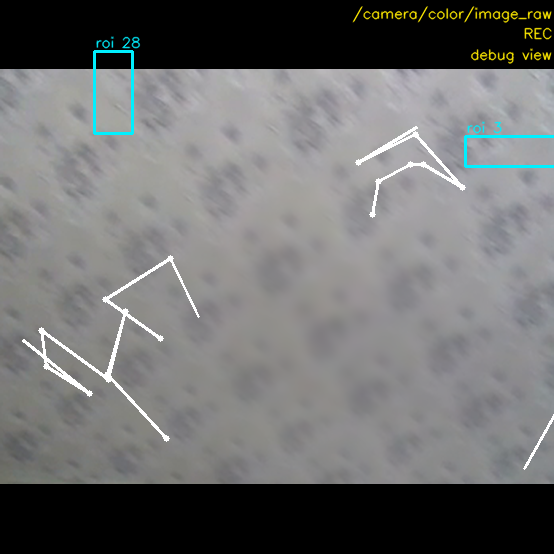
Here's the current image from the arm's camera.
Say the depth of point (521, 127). 497 millimetres
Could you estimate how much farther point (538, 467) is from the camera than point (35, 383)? 93 millimetres
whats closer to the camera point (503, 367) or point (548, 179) point (548, 179)
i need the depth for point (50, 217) 508 millimetres
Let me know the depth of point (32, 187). 494 millimetres
